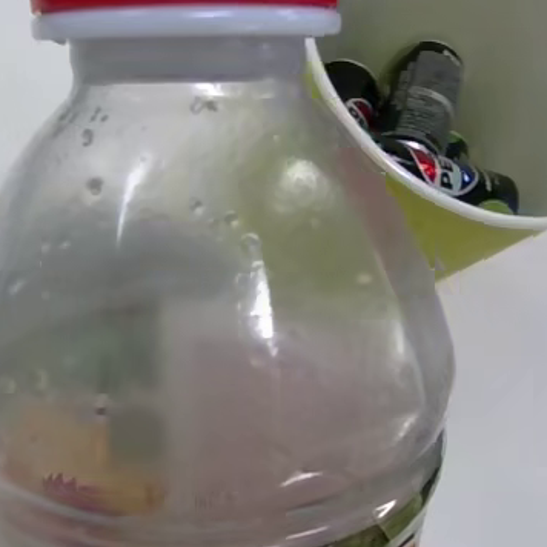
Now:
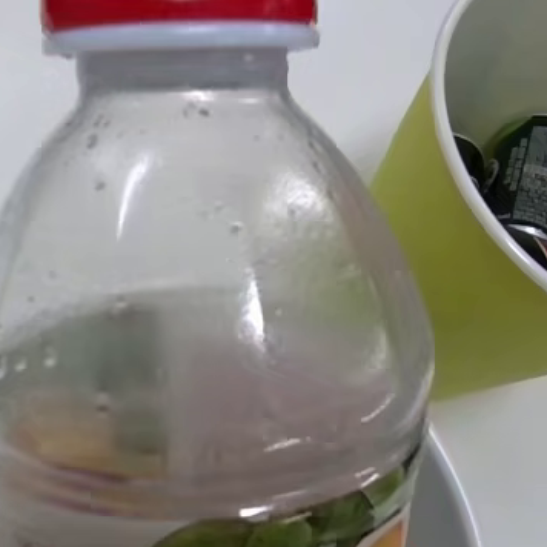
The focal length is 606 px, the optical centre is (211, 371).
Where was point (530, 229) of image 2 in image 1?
[409, 143]
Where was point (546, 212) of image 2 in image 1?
[425, 128]
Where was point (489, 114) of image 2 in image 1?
[381, 41]
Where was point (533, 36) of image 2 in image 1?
out of view
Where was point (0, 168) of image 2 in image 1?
out of view
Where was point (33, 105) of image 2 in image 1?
out of view
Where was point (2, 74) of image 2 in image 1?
out of view
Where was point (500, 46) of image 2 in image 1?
out of view
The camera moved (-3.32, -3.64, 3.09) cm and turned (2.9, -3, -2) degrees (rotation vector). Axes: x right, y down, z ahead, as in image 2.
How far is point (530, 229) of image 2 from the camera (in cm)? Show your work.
In image 1: (409, 143)
Lens distortion: small
Corrected for the turn = (409, 143) rotated by (-2.9, 3, 2) degrees = (448, 181)
Disparity in x = 448 - 530 = -82 px
Pixels from centre = 448 - 211 = 237 px
Depth = (focal length * move right - pixels from centre * move ahead) / disparity = (606 * (-3.32) - 237 * 3.09) / (-82) = (-2011.92 - 732.33) / (-82) = -2744.25 / (-82) = 33.5 cm
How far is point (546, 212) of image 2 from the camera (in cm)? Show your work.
In image 1: (425, 128)
Lens distortion: small
Corrected for the turn = (425, 128) rotated by (-2.9, 3, 2) degrees = (465, 167)
Disparity in x = 465 - 546 = -81 px
Pixels from centre = 465 - 211 = 254 px
Depth = (focal length * move right - pixels from centre * move ahead) / disparity = (606 * (-3.32) - 254 * 3.09) / (-81) = (-2011.92 - 784.86) / (-81) = -2796.78 / (-81) = 34.5 cm
